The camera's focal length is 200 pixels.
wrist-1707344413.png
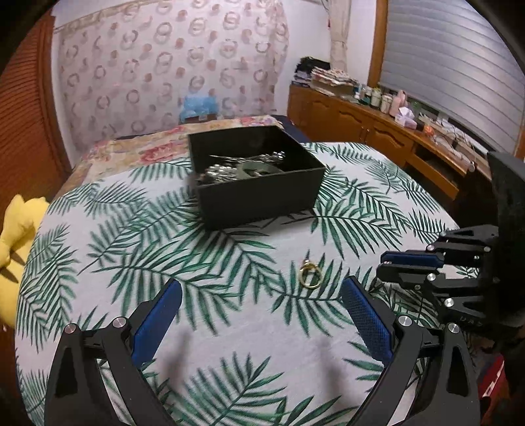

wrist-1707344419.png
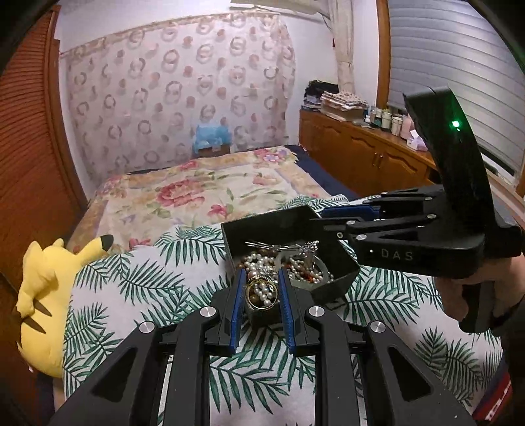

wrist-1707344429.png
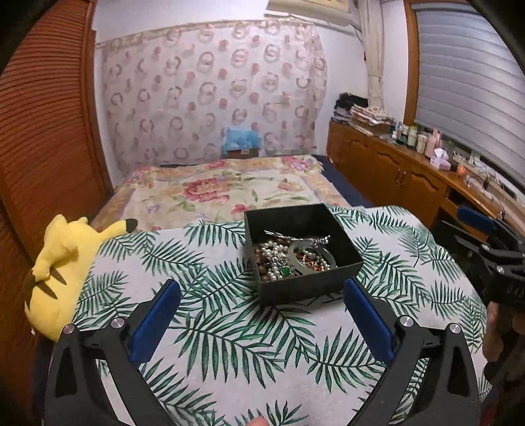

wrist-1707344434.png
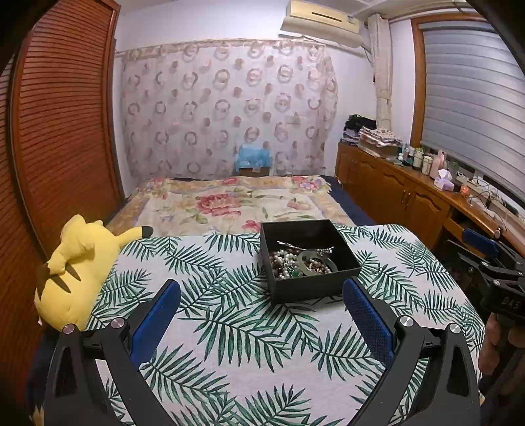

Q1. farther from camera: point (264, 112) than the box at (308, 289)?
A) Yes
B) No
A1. A)

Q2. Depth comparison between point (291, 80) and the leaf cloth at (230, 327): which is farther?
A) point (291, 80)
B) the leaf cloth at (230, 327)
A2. A)

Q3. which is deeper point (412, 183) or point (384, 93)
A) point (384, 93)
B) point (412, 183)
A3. A)

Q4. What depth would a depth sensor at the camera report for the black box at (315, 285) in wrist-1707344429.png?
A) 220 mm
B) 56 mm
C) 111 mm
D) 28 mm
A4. A)

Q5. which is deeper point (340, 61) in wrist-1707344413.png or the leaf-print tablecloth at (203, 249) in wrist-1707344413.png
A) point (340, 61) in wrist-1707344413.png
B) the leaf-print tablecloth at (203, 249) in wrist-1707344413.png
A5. A)

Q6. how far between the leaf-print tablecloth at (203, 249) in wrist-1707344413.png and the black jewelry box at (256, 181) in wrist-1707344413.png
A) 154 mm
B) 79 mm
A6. B)

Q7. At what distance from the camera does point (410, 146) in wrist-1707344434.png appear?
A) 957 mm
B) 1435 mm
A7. B)

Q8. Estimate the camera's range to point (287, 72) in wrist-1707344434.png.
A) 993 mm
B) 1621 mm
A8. B)

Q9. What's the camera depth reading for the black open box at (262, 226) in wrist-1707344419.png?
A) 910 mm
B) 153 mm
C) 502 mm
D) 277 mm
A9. D)

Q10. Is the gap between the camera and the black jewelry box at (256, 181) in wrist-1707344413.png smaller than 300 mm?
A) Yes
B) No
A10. A)

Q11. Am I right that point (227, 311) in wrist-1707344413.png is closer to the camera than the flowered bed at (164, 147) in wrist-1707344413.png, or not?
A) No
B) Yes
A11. B)

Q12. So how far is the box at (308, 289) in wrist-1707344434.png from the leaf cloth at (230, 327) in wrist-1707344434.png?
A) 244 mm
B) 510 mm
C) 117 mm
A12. C)

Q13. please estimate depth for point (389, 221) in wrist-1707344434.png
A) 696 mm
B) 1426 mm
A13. B)

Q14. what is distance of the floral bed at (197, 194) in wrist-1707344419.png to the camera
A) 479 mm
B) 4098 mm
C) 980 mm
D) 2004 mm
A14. C)

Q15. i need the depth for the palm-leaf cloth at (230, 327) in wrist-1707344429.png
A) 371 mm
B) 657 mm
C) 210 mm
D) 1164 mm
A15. C)

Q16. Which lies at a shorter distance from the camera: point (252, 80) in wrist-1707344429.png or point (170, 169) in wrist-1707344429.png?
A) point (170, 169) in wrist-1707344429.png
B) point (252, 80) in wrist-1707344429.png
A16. A)

